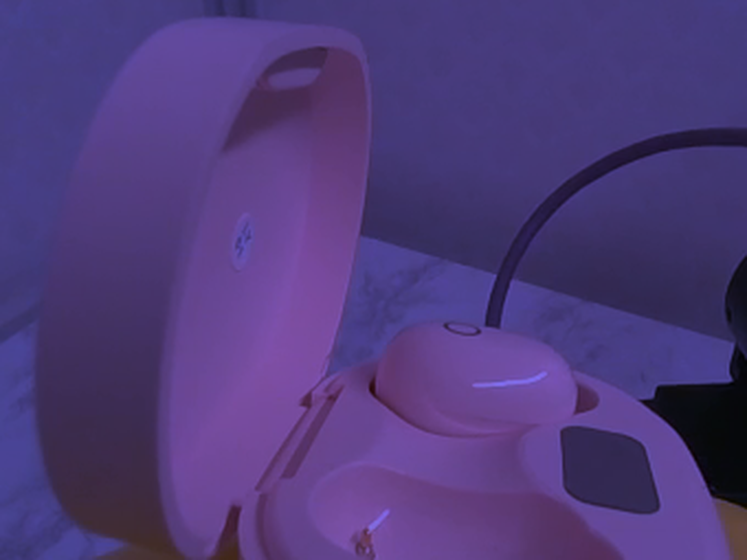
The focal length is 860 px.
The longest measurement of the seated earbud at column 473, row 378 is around 21 mm.
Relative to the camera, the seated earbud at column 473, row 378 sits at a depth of 84 mm.
